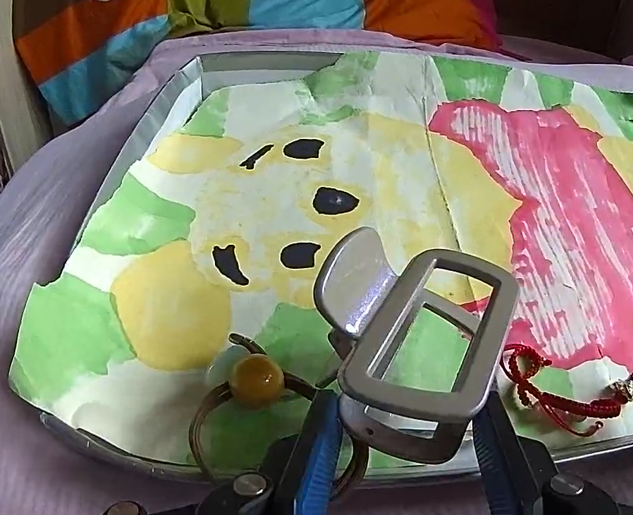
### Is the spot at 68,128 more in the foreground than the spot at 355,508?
Nope.

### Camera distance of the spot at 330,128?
About 10 in.

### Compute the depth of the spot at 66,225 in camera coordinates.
About 8 in.

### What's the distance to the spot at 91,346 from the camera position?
About 6 in.

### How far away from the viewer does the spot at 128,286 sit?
About 7 in.

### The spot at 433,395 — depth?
About 4 in.

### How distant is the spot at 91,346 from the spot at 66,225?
About 4 in.

